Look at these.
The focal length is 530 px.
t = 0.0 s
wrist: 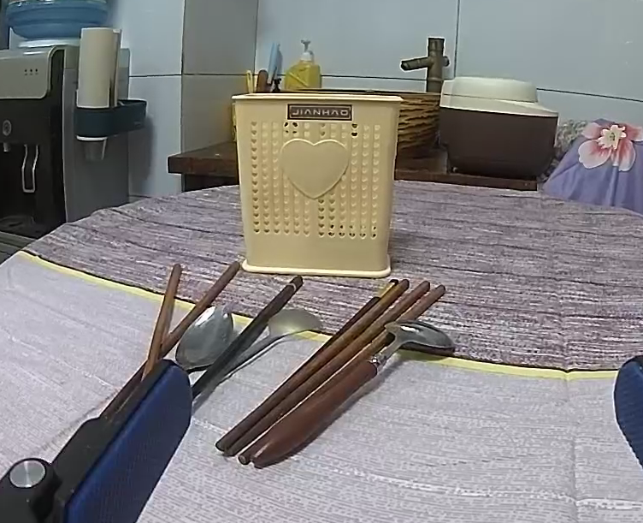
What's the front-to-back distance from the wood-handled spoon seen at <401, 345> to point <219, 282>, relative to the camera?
11.2 cm
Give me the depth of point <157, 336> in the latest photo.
34.4 cm
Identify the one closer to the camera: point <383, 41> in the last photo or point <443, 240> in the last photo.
point <443, 240> in the last photo
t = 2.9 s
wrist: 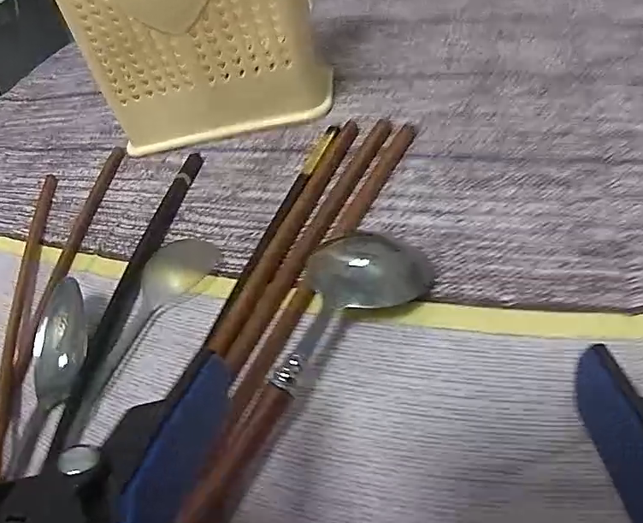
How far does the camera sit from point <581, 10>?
31.8 cm
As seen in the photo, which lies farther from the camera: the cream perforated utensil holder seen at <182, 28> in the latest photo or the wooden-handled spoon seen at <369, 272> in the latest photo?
the cream perforated utensil holder
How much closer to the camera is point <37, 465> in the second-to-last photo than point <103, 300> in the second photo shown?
16.3 cm
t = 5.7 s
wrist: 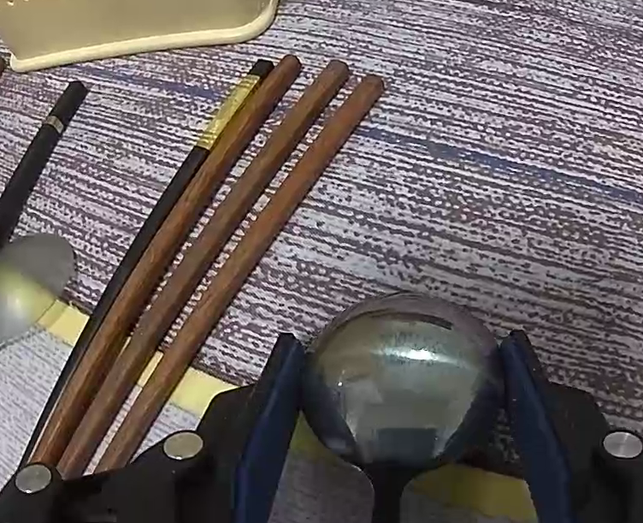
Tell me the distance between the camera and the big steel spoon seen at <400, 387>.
10.2 cm
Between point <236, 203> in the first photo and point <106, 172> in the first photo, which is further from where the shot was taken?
point <106, 172> in the first photo
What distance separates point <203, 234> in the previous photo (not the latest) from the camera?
24.8 cm
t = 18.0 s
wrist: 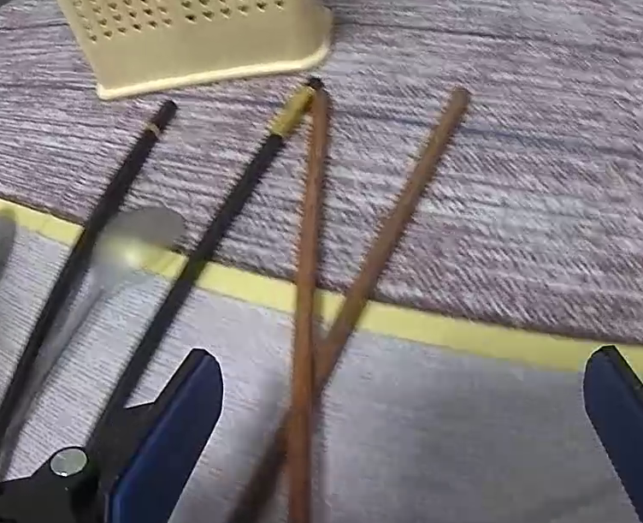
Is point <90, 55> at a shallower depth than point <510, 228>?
no
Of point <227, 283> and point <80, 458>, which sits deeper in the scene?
point <227, 283>
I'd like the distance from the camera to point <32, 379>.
16.9 cm
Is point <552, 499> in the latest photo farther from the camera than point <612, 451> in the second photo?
yes
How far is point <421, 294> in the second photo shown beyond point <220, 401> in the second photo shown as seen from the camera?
8.5 cm
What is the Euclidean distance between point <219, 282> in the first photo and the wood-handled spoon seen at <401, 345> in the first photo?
18.0 cm
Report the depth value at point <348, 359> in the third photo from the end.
18.4 cm
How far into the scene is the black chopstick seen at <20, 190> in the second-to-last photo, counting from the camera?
16.8 cm
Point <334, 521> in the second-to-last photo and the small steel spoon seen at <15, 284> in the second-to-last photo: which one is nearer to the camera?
point <334, 521> in the second-to-last photo
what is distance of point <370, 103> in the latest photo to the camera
22.5 cm
